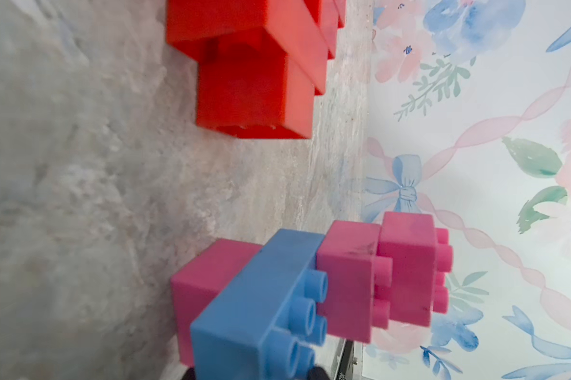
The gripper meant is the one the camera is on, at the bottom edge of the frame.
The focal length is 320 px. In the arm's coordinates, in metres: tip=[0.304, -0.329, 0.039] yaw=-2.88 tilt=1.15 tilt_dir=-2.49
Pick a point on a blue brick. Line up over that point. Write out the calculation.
Blue brick: pixel (250, 327)
Spot straight below the gripper: (190, 357)
Error right in the image: about -0.016 m, after correcting for the viewing angle (in raw pixels, the point is right of the landing spot)
Error up in the image: about 0.024 m
Image right, in the arm's axes = (cos(yaw), sin(yaw)) = (cos(-2.88), sin(-2.88)) = (-0.966, -0.259)
Image up, in the arm's axes = (-sin(yaw), cos(yaw)) = (0.259, -0.966)
Move = error right * image right + error up * image up = -0.016 * (-0.966, -0.259) + 0.024 * (0.259, -0.966) = (0.022, -0.019) m
Goal = tip + move = (0.304, -0.329) + (0.022, -0.019) = (0.326, -0.348) m
Length of the move = sqrt(0.022^2 + (-0.019)^2) = 0.029 m
Lined up to begin with (within 0.02 m)? 0.029 >= 0.02, so no
